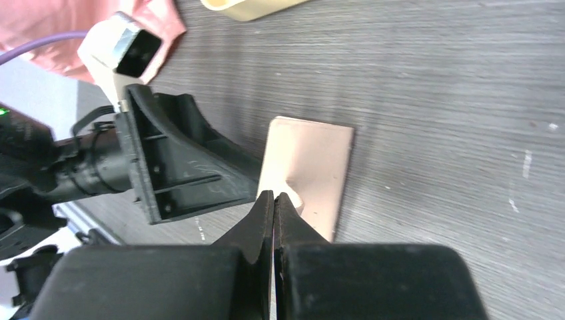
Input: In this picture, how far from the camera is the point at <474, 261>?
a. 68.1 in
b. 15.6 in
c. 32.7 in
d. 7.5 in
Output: d
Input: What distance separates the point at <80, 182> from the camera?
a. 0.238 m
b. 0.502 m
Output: a
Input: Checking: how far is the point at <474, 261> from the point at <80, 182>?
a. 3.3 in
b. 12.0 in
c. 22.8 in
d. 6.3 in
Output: b
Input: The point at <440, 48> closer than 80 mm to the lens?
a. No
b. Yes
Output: a
